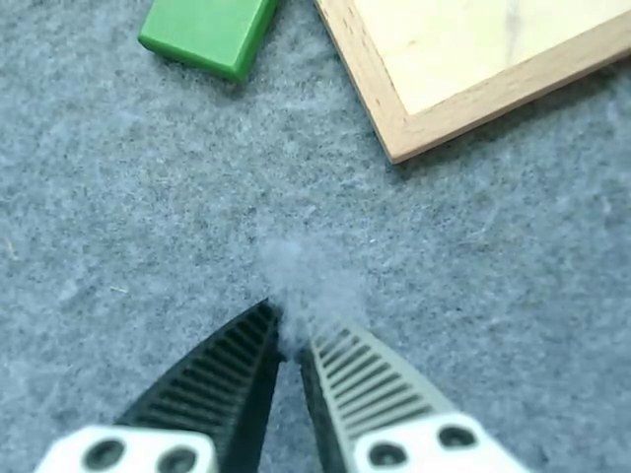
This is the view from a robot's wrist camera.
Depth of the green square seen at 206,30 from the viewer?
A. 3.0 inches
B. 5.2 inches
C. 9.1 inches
B. 5.2 inches
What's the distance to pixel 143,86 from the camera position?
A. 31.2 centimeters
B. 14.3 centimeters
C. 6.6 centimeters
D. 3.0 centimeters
B. 14.3 centimeters
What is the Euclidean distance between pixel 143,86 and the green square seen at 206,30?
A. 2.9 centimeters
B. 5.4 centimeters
A. 2.9 centimeters
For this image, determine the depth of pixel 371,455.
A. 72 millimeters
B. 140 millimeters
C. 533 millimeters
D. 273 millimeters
A. 72 millimeters
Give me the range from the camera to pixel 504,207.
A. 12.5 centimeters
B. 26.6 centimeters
A. 12.5 centimeters
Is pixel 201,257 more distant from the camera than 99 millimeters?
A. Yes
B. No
A. Yes
